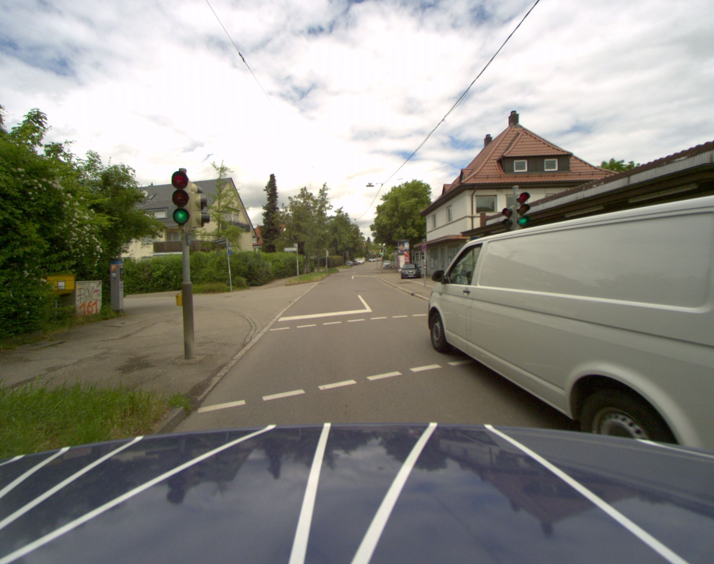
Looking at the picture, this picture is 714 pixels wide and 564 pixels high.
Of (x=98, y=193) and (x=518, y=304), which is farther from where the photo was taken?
(x=98, y=193)

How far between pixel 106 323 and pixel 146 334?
2093mm

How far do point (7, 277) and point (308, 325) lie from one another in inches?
254

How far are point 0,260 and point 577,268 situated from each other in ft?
26.3

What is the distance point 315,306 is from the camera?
1243 cm

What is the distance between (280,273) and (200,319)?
20519 millimetres

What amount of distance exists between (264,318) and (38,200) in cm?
602

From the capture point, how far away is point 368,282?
101ft

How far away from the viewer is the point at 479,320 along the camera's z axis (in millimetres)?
3949

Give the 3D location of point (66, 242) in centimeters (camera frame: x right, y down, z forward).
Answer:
(-652, -87, 638)

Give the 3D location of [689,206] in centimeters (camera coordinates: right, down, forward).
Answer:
(712, -166, 745)

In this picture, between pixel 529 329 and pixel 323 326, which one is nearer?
pixel 529 329

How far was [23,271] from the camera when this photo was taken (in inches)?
225

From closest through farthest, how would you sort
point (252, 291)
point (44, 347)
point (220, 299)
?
point (44, 347) < point (220, 299) < point (252, 291)

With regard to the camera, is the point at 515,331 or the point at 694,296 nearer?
the point at 694,296

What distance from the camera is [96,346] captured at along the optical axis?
641 cm

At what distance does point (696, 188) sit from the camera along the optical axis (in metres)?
6.77

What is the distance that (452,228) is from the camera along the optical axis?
25.1m

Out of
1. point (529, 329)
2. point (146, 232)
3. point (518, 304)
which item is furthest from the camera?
point (146, 232)

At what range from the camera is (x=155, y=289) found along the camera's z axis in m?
27.0

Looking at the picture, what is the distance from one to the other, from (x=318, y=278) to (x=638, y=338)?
85.9 feet

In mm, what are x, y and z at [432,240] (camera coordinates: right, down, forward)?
(7087, -4108, 30882)

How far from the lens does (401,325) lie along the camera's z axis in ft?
30.9
